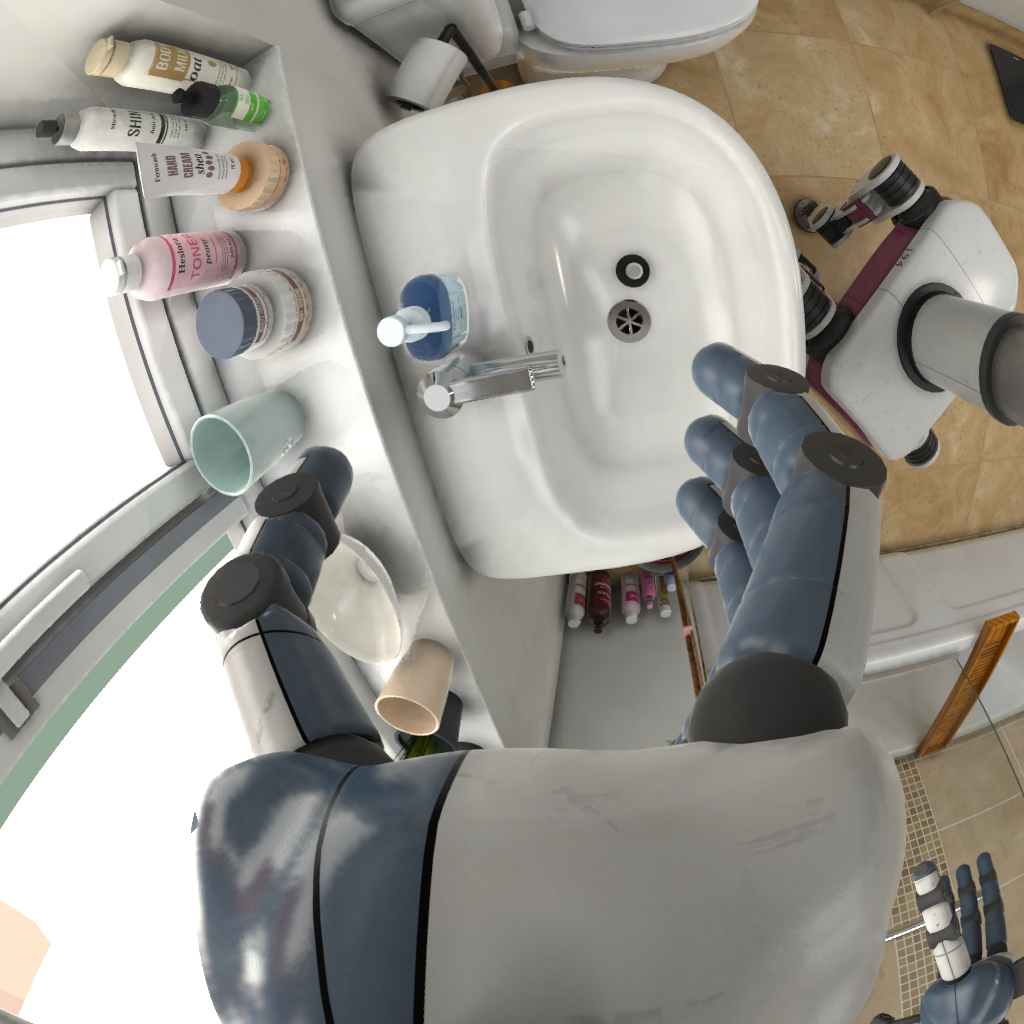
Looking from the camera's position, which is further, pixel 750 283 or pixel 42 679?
pixel 750 283

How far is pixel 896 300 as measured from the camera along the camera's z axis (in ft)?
1.69

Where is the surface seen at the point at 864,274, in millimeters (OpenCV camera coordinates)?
(621, -418, 572)

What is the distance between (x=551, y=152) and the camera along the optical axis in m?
0.38

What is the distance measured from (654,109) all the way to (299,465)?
464 millimetres

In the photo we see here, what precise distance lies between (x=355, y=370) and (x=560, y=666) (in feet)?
3.19

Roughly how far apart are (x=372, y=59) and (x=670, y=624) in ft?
4.54

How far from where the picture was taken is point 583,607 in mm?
1247

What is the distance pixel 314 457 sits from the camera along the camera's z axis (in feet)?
0.42

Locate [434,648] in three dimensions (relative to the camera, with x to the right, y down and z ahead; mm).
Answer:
(-94, 166, 540)

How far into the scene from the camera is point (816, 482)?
0.205 ft

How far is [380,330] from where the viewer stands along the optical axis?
0.31 m

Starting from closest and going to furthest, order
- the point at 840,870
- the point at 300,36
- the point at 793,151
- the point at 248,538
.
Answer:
the point at 840,870, the point at 248,538, the point at 300,36, the point at 793,151

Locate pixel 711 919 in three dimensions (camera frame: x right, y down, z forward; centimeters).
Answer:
(1.3, 2.7, 2.0)

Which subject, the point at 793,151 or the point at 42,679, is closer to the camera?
the point at 42,679

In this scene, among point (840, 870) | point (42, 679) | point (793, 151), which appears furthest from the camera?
point (793, 151)

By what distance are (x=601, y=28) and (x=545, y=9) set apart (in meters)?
0.11

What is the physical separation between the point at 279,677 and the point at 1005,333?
770mm

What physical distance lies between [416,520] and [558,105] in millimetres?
454

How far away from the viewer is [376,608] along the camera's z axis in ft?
1.68

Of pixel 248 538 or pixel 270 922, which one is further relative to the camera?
pixel 248 538

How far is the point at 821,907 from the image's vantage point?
0.065ft

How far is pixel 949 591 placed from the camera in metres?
1.02
